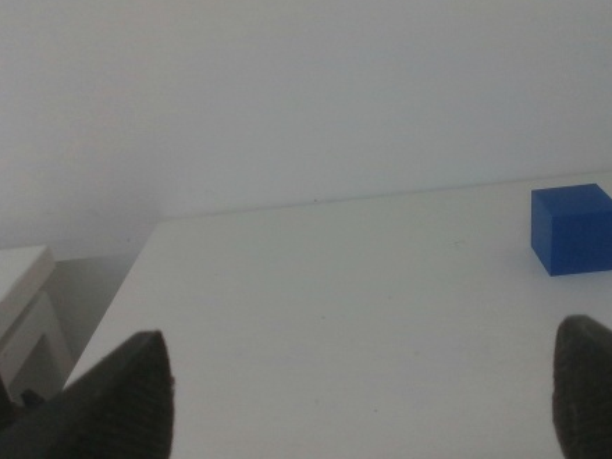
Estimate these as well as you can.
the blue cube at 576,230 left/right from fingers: Right by 16.4 cm
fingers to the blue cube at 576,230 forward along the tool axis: 32.5 cm
